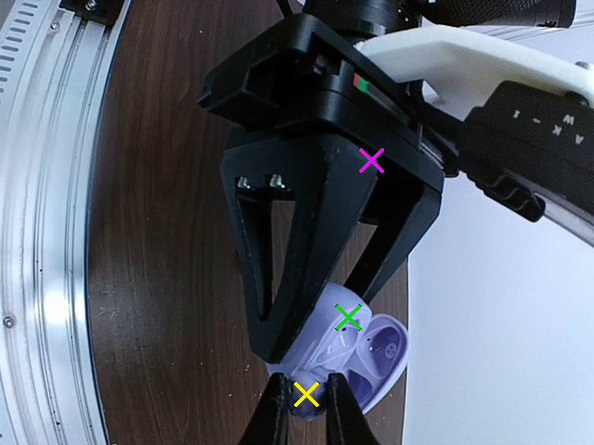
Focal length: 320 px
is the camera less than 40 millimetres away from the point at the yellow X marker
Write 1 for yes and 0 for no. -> 0
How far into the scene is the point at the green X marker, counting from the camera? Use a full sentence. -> From the viewpoint of this photo, the point at the green X marker is 94 millimetres away.
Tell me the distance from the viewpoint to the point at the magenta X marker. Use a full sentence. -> The estimated depth of the point at the magenta X marker from the camera is 84 millimetres.
